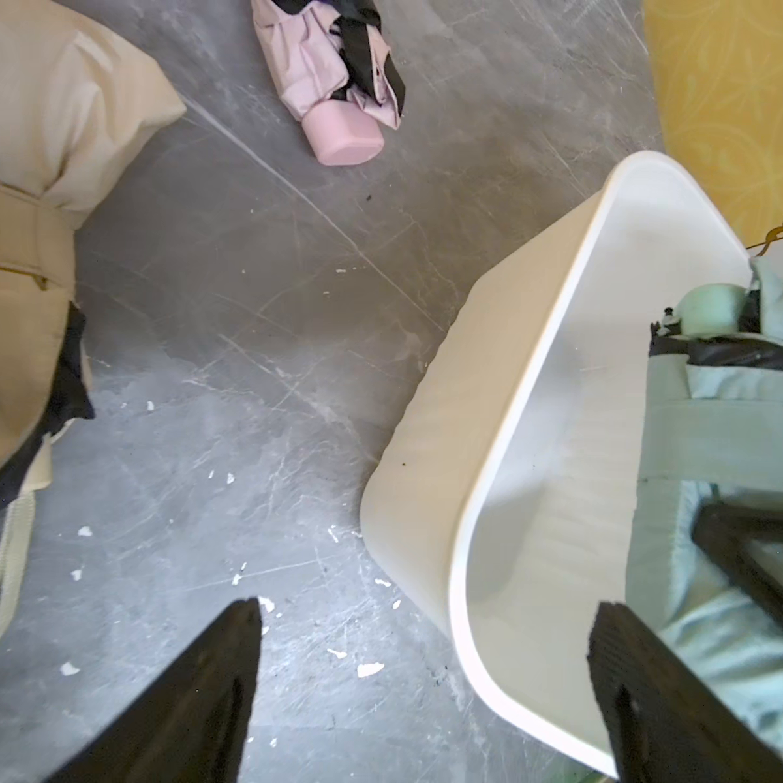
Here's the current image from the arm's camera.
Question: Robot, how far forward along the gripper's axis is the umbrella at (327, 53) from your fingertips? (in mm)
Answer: 225

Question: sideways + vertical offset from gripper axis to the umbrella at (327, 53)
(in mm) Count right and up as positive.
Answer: [-50, 129]

